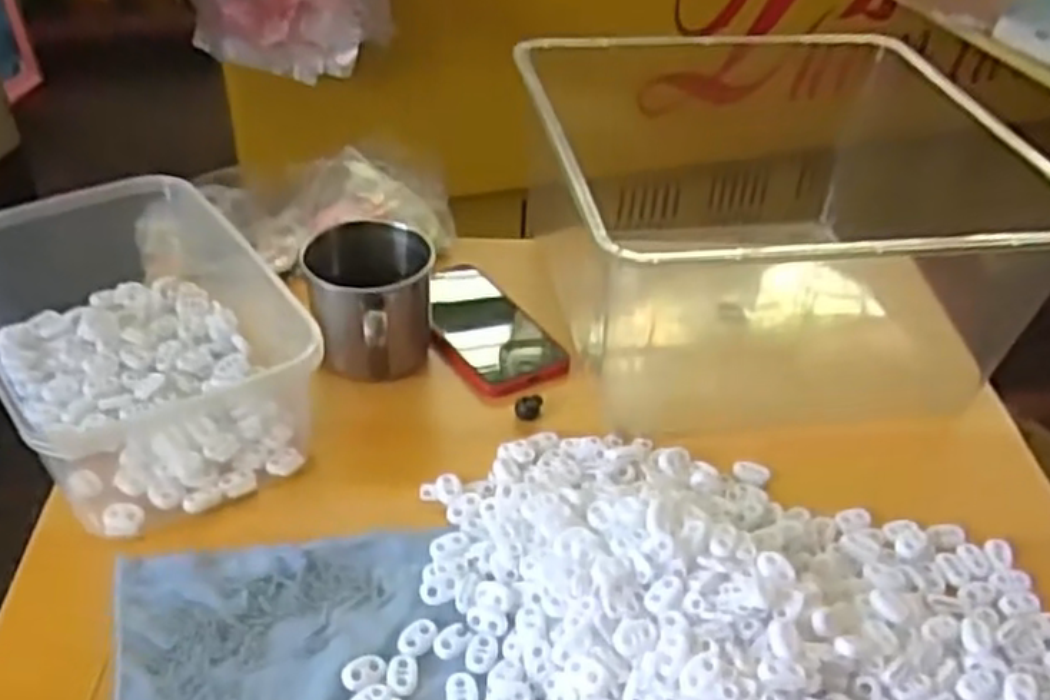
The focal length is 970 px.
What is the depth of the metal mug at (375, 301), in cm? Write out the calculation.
Edges: (367, 220), (367, 382)
Physical size ≈ 10.5 cm
Apparent size = 382 − 220 = 162 px
Distance from the camera = focal length × physical size ÷ apparent size = 970 × 10.5 ÷ 162 = 62.9 cm
